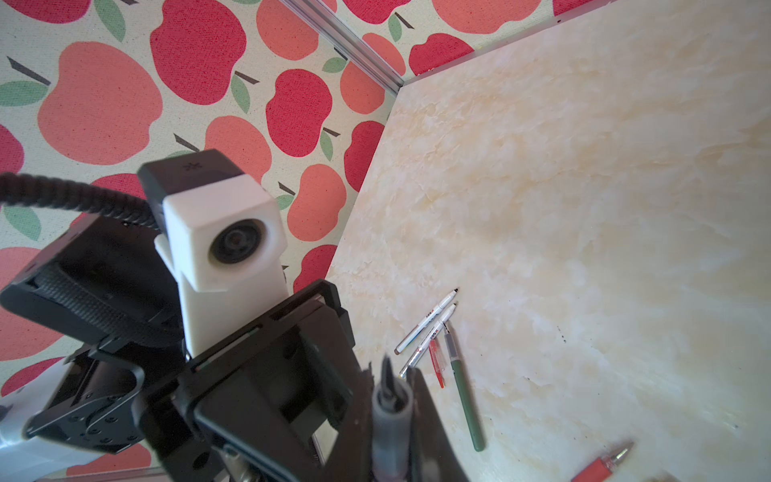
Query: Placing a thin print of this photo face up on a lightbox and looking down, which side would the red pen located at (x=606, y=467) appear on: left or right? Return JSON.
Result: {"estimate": "right"}
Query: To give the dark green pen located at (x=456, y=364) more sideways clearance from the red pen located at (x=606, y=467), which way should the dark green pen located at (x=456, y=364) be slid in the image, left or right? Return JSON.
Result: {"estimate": "left"}
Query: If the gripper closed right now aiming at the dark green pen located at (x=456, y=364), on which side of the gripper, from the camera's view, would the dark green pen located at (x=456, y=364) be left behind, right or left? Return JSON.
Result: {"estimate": "right"}
